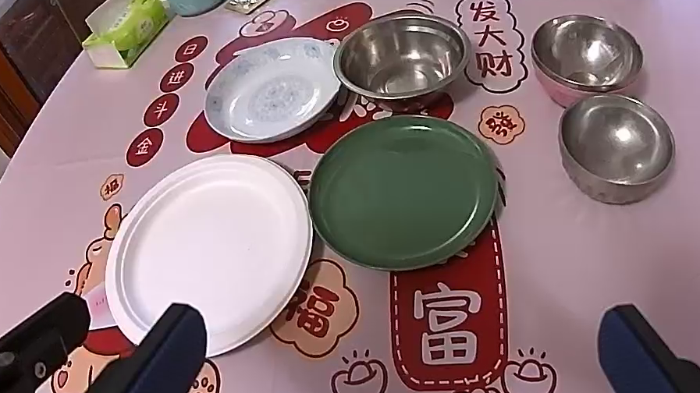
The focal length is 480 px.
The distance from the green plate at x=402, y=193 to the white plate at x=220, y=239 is nineteen centimetres.
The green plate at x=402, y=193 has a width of eighteen centimetres.
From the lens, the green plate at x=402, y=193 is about forty-five centimetres away.
